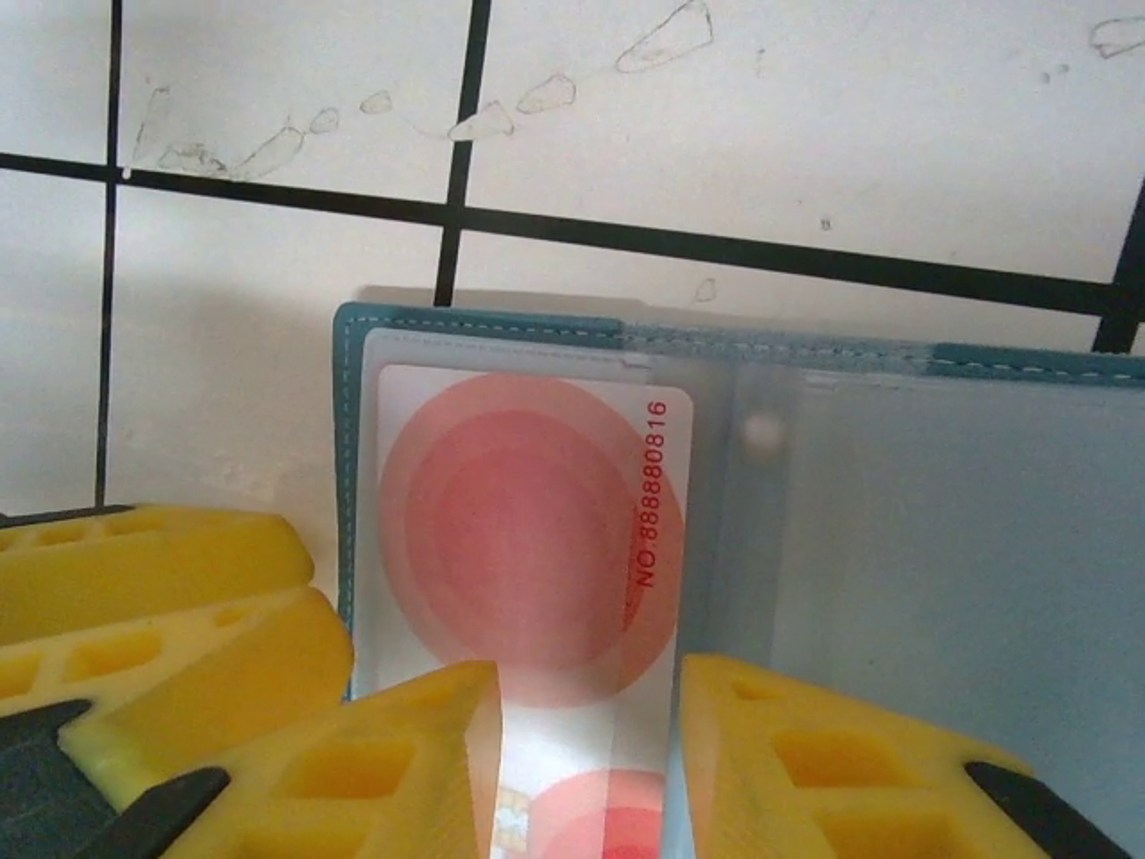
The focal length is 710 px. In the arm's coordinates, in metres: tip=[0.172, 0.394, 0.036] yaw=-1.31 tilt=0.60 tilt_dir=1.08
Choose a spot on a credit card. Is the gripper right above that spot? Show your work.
Credit card: at (519, 537)
Where the gripper would land: (626, 663)
Error right in the image ≈ -0.017 m
Error up in the image ≈ 0.018 m
Image right, in the arm's axes = (cos(yaw), sin(yaw)) = (cos(-1.31), sin(-1.31)) = (0.258, -0.966)
Image up, in the arm's axes = (-sin(yaw), cos(yaw)) = (0.966, 0.258)
Move = error right * image right + error up * image up = -0.017 * (0.258, -0.966) + 0.018 * (0.966, 0.258) = (0.013, 0.021) m
Target = tip + move = (0.172, 0.394) + (0.013, 0.021) = (0.185, 0.415) m
Length of the move = sqrt(0.013^2 + 0.021^2) = 0.025 m
Lined up (within 0.02 m)? 0.025 >= 0.02, so no
